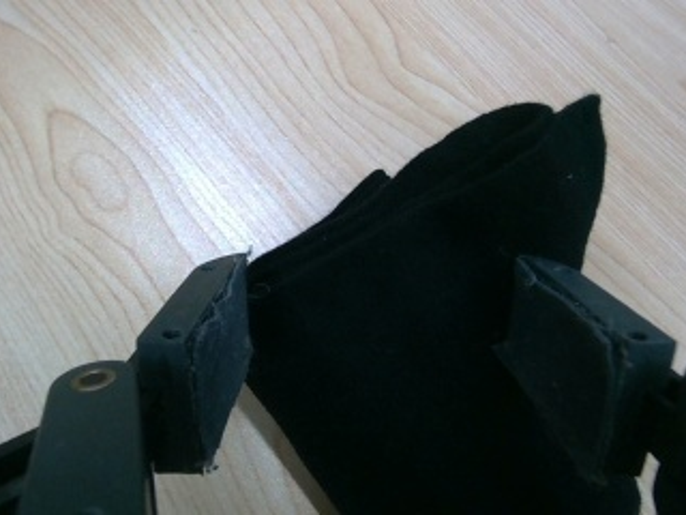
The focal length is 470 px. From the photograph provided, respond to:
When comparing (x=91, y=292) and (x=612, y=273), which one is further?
(x=612, y=273)

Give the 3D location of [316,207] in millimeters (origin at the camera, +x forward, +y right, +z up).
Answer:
(152, -9, 16)

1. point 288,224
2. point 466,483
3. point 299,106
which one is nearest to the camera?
point 466,483

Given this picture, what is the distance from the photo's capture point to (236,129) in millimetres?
160

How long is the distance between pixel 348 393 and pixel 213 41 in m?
0.146

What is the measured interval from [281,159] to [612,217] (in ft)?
0.394

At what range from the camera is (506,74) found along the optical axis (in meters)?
0.192

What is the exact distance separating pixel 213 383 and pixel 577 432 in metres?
0.057

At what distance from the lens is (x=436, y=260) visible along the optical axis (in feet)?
0.316

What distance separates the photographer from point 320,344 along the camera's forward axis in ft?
0.313

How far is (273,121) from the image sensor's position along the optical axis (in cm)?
16.4

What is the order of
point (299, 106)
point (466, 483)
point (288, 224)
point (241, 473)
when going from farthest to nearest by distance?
point (299, 106)
point (288, 224)
point (241, 473)
point (466, 483)

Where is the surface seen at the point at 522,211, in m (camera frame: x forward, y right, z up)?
(0.095, 0.036, 0.009)

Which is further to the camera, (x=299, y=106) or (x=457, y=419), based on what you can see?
(x=299, y=106)

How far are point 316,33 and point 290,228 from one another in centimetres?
8.9

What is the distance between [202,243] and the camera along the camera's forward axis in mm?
141

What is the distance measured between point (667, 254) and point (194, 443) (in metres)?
0.171

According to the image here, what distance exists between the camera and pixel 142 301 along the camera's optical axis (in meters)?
0.131

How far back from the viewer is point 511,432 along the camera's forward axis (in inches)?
3.62

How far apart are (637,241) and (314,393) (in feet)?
0.447

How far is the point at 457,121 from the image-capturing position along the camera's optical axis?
0.177m

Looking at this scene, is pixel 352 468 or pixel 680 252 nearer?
pixel 352 468

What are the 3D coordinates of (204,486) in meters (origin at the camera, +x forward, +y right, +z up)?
(0.115, -0.034, -0.057)
